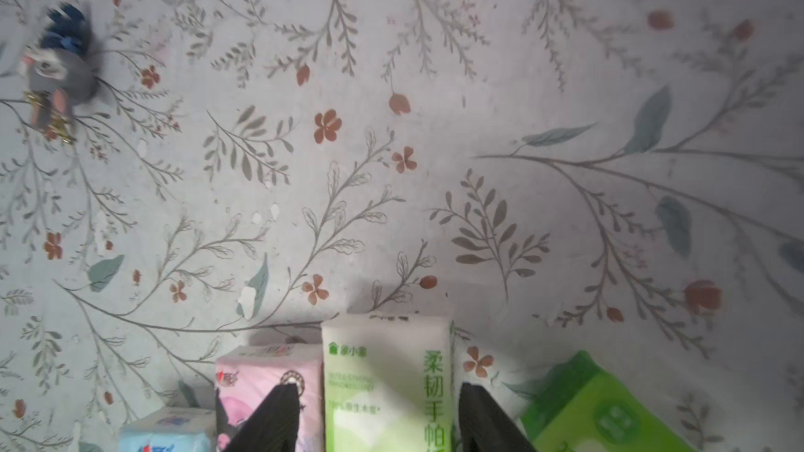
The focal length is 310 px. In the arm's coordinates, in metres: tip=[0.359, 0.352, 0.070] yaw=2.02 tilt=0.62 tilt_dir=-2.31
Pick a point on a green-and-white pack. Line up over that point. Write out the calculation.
Green-and-white pack: at (388, 411)
Going straight down, the gripper lands at: (395, 378)
Gap right in the image ≈ -0.003 m
Gap up in the image ≈ -0.012 m
Image right, in the arm's axes = (cos(yaw), sin(yaw)) = (cos(2.02), sin(2.02)) = (-0.434, 0.901)
Image up, in the arm's axes = (-sin(yaw), cos(yaw)) = (-0.901, -0.434)
Move = gap right * image right + gap up * image up = -0.003 * (-0.434, 0.901) + (-0.012) * (-0.901, -0.434) = (0.012, 0.003) m
New position = tip + move = (0.359, 0.352) + (0.012, 0.003) = (0.371, 0.355) m
Distance to move = sqrt(0.012^2 + 0.003^2) = 0.012 m
Lined up to begin with (within 0.02 m)? 0.012 < 0.02, so yes
